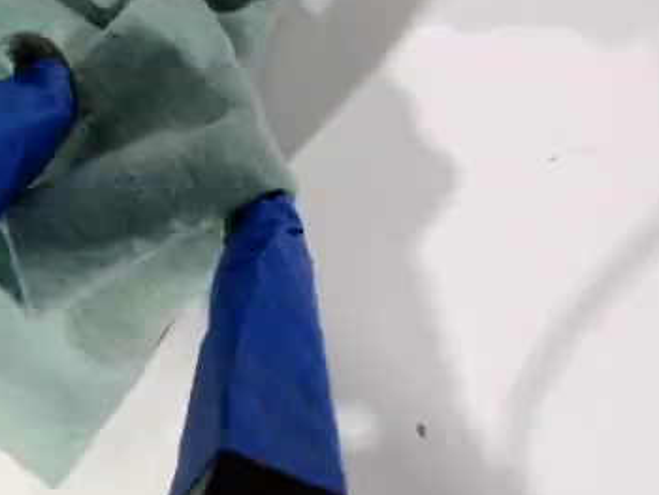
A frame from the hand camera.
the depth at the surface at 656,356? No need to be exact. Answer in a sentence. The surface at 656,356 lies at roughly 21 centimeters from the camera.
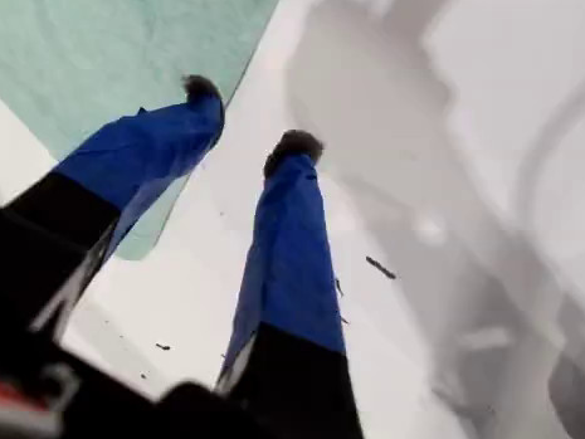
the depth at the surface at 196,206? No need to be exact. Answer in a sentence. The surface at 196,206 lies at roughly 33 centimeters from the camera.
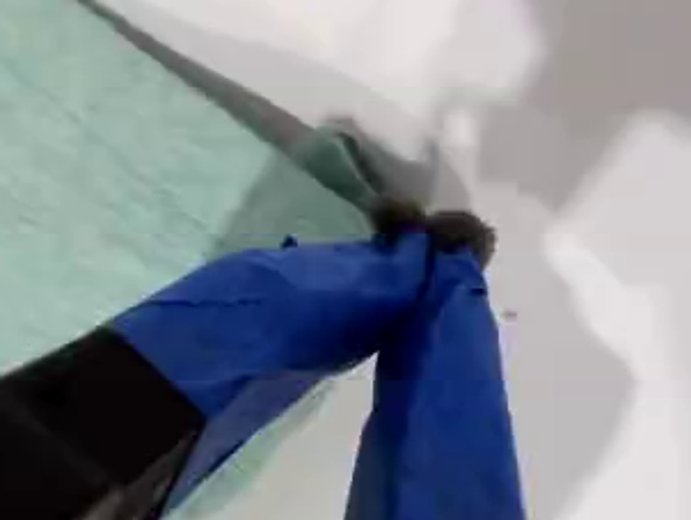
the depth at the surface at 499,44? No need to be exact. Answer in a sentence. The surface at 499,44 lies at roughly 21 centimeters from the camera.
